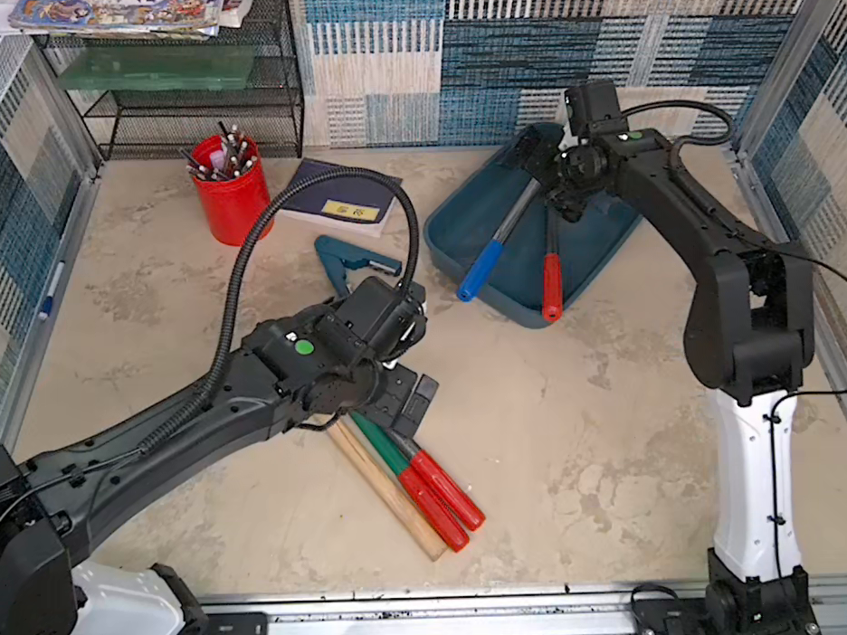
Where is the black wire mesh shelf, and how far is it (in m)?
(271, 104), 1.182 m
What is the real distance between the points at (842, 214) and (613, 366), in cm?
42.1
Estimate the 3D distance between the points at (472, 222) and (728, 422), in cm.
54.1
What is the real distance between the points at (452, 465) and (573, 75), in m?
0.668
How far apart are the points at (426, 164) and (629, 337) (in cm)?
45.1
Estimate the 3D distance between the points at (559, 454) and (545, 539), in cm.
10.5
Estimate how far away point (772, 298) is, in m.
0.641
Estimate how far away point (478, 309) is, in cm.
103.0
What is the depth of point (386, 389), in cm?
71.4
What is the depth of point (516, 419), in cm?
91.9
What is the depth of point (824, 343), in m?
1.037
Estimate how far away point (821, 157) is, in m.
1.066
